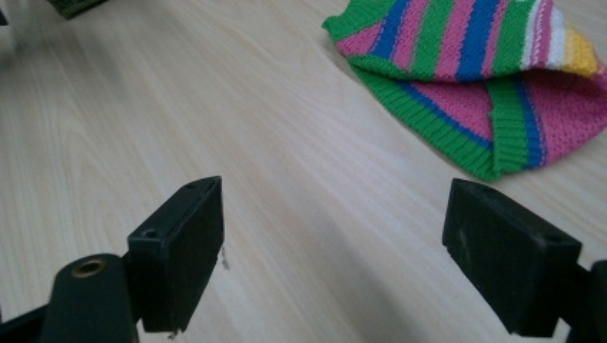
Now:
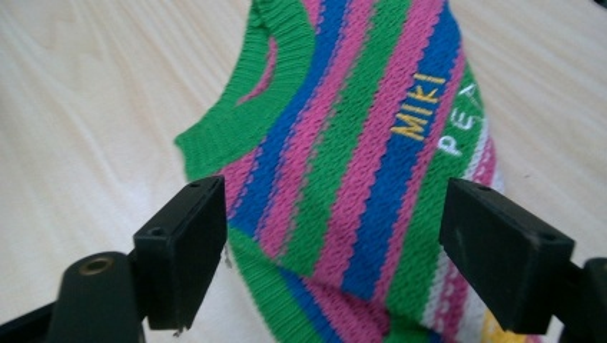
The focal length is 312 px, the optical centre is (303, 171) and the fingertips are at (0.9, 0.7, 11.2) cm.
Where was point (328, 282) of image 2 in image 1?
[446, 72]
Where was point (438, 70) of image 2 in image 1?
out of view
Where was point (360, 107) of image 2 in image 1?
out of view
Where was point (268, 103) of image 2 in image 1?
out of view
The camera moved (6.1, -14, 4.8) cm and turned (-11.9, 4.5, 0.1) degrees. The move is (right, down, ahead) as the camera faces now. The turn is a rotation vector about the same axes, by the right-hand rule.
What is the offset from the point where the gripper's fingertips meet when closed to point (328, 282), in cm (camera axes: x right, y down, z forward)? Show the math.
Match in image 1: (446, 72)
Lens distortion: small
Corrected for the turn = (446, 72) rotated by (11.9, -4.5, -0.1) degrees = (429, -1)
Parallax in y = -1 − 282 = -283 px
Pixels from centre = -1 − 171 = -172 px
Depth = (focal length × move down − pixels from centre × move ahead) ÷ parallax = (312 × (-14) − (-172) × 4.8) ÷ (-283) = (-4368 − (-825.6)) ÷ (-283) = -3542.4 ÷ (-283) = 12.5 cm
Right of the camera = (x − centre x) × depth ÷ focal length = (328 − 303) × 12.5 ÷ 312 = 1.0 cm
Down from the camera = (y − centre y) × depth ÷ focal length = (282 − 171) × 12.5 ÷ 312 = 4.4 cm
From the fingertips = (right, down, depth) − fingertips = (1.0, 4.4, 12.5) − (0.9, 0.7, 11.2) = (0.1, 3.7, 1.3) cm
Between the fingers? no
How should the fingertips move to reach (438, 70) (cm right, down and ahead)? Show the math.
Match in image 1: out of view, so can't triangulate
Depth by eye ≈ 13.9 cm
Right of the camera = (x − centre x) × depth ÷ focal length = (438 − 303) × 13.9 ÷ 312 = 6.0 cm
Down from the camera = (y − centre y) × depth ÷ focal length = (70 − 171) × 13.9 ÷ 312 = -4.5 cm
From the fingertips = (right, down, depth) − fingertips = (6.0, -4.5, 13.9) − (0.9, 0.7, 11.2) = (5.1, -5.2, 2.7) cm
Between the fingers? no
